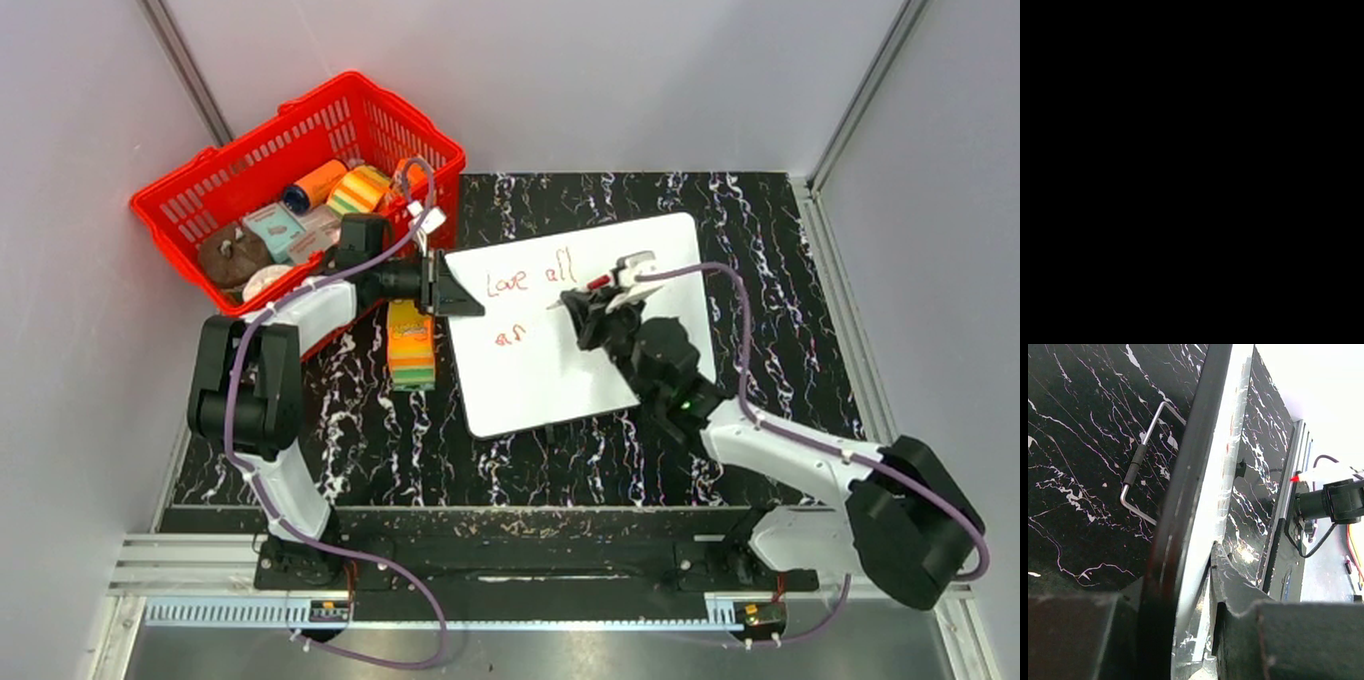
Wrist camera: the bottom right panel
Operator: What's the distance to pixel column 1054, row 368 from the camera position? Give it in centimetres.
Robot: Approximately 25 centimetres.
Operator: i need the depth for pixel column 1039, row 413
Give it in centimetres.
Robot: 23 centimetres or so.
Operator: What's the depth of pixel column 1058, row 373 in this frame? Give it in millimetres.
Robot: About 253 millimetres from the camera.
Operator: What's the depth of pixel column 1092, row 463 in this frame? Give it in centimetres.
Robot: Pixel column 1092, row 463 sits about 26 centimetres away.
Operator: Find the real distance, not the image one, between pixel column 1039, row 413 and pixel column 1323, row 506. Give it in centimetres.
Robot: Looks like 53 centimetres.
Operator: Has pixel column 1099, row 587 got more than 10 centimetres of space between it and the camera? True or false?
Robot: true
